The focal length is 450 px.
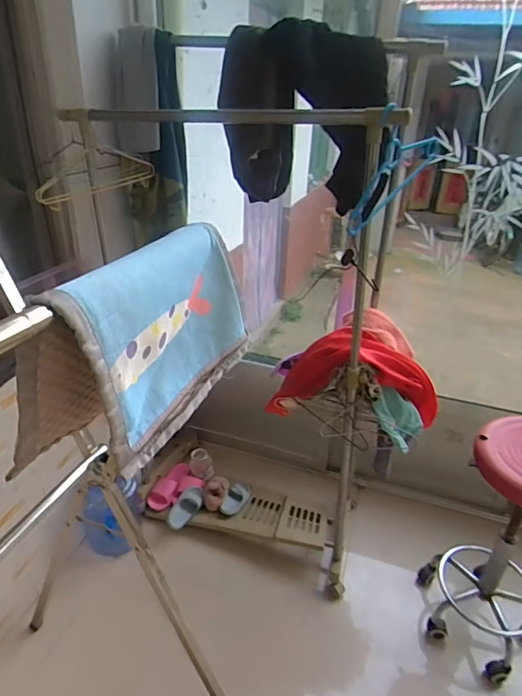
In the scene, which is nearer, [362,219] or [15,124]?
[362,219]

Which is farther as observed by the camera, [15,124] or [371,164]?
[15,124]

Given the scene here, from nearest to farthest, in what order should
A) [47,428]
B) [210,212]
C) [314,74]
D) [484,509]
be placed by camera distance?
[47,428] < [314,74] < [210,212] < [484,509]

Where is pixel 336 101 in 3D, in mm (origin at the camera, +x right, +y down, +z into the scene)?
(208, -683, 1237)

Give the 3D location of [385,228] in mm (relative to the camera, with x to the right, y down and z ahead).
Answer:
(370, -355, 1328)

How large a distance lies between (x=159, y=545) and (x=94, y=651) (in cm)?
44.3

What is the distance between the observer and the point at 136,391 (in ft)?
1.839

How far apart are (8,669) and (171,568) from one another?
0.702m

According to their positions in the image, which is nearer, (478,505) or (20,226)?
(20,226)

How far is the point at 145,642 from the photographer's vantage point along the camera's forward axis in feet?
5.492

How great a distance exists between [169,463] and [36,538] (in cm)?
74.2

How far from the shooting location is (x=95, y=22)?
1.517 metres

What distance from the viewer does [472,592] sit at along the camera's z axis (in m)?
1.559

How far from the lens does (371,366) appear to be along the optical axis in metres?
1.257

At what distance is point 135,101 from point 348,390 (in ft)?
3.740

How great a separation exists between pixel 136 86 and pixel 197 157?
0.380 metres

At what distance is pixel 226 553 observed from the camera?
6.405 ft

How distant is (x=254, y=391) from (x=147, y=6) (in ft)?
5.150

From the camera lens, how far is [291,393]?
1.404 meters

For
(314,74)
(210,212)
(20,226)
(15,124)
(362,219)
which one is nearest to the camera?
(362,219)

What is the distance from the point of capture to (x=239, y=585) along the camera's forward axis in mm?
2010

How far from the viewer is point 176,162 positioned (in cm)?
149.6

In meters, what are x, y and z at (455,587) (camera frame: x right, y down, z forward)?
(0.698, 0.856, 1.598)
